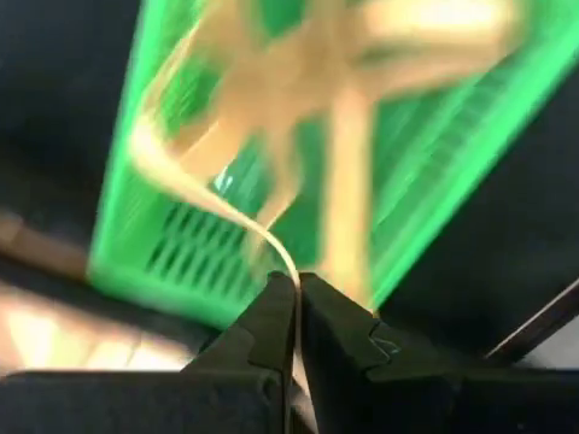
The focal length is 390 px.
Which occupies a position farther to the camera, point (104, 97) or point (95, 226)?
point (95, 226)

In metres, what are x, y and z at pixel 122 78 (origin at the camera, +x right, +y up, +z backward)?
(-0.073, 0.060, -0.165)

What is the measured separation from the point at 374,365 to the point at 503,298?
0.220 metres

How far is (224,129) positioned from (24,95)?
10.2 cm

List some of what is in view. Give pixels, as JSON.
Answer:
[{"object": "tan band", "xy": [269, 110]}]

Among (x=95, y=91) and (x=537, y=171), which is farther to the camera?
(x=537, y=171)

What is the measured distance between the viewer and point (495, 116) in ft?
0.412

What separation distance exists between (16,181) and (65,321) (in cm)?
9.5

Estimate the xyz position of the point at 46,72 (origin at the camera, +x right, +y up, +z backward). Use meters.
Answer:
(-0.106, 0.063, -0.162)

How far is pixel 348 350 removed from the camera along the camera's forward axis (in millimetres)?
65

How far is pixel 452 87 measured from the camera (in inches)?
5.58

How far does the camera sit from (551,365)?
254 millimetres

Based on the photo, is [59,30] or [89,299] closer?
[59,30]

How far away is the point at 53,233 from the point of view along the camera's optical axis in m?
0.185

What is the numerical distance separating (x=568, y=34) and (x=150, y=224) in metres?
0.158

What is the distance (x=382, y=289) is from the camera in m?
0.158

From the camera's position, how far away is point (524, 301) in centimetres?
24.7

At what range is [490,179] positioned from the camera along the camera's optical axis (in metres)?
0.199
